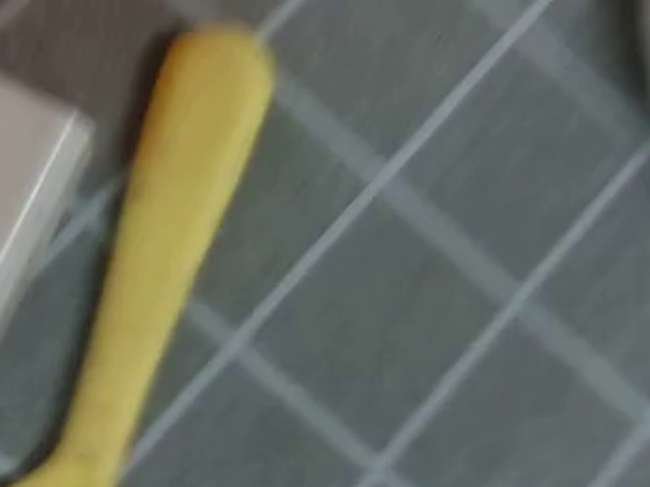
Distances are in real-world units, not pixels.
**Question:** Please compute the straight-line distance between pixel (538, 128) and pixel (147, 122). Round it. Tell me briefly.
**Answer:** Around 0.09m, point to point.

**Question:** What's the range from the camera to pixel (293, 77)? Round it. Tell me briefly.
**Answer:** Estimated at 0.27m.

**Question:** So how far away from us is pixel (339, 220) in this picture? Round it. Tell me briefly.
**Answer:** About 0.26m.

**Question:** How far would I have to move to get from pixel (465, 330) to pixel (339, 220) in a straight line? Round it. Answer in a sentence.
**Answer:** That's roughly 0.04m.

